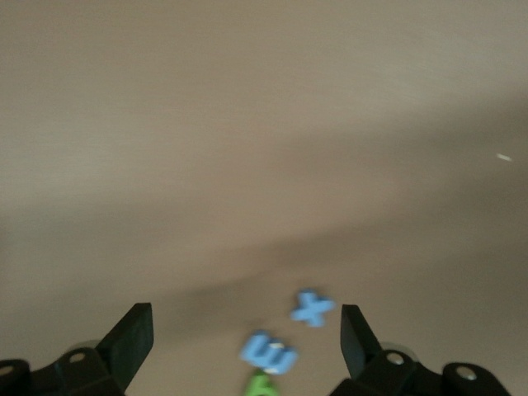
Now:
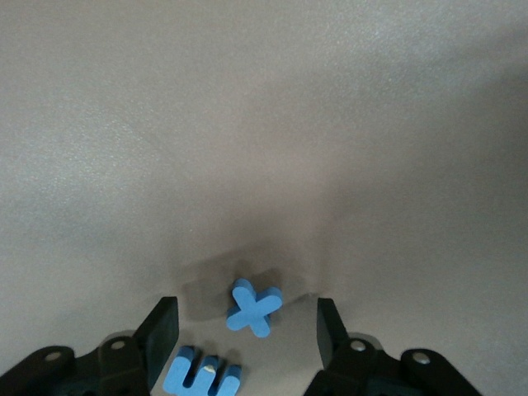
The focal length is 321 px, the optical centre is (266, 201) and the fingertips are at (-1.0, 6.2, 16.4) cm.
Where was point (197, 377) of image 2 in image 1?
[266, 350]
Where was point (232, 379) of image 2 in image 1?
[291, 354]
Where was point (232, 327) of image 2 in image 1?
[297, 318]
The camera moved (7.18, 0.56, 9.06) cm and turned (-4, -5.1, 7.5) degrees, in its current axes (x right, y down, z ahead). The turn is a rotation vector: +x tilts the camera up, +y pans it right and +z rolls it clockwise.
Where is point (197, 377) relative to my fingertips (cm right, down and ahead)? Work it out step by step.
Match in image 1: (266, 350)
Lens distortion: small
With the camera's turn undone = (266, 350) rotated by (4, 5.1, -7.5) degrees = (312, 321)
Parallax in x = 312 − 197 = 115 px
Pixels from centre = 312 − 266 = 46 px
Depth = (focal length × move right − pixels from centre × move ahead) ÷ parallax = (321 × 7.18 − 46 × 9.06) ÷ 115 = (2304.78 − 416.76) ÷ 115 = 1888.02 ÷ 115 = 16.4 cm
Right of the camera = (x − centre x) × depth ÷ focal length = (197 − 266) × 16.4 ÷ 321 = -3.5 cm
Down from the camera = (y − centre y) × depth ÷ focal length = (377 − 201) × 16.4 ÷ 321 = 9.0 cm
From the fingertips = (right, down, depth) − fingertips = (-3.5, 9.0, 16.4) − (-1.0, 6.2, 16.4) = (-2.5, 2.8, 0.0) cm
Between the fingers? no
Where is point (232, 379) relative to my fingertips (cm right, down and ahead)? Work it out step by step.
Match in image 1: (291, 354)
Lens distortion: small
With the camera's turn undone = (291, 354) rotated by (4, 5.1, -7.5) degrees = (337, 323)
Parallax in x = 337 − 232 = 105 px
Pixels from centre = 337 − 266 = 71 px
Depth = (focal length × move right − pixels from centre × move ahead) ÷ parallax = (321 × 7.18 − 71 × 9.06) ÷ 105 = (2304.78 − 643.26) ÷ 105 = 1661.52 ÷ 105 = 15.8 cm
Right of the camera = (x − centre x) × depth ÷ focal length = (232 − 266) × 15.8 ÷ 321 = -1.7 cm
Down from the camera = (y − centre y) × depth ÷ focal length = (379 − 201) × 15.8 ÷ 321 = 8.8 cm
From the fingertips = (right, down, depth) − fingertips = (-1.7, 8.8, 15.8) − (-1.0, 6.2, 16.4) = (-0.7, 2.6, -0.6) cm
Between the fingers? no
